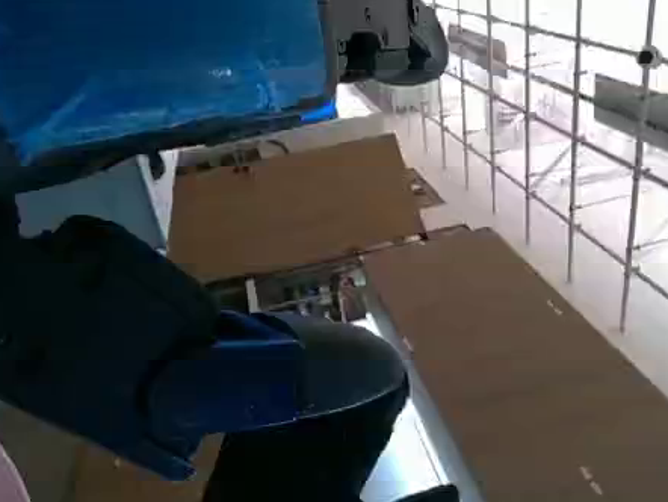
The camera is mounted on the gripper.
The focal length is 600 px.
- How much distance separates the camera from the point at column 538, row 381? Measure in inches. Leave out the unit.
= 97
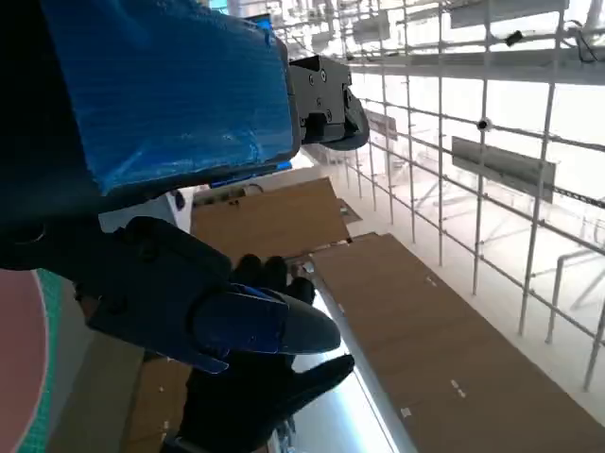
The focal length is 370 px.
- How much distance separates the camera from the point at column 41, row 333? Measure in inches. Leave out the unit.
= 11
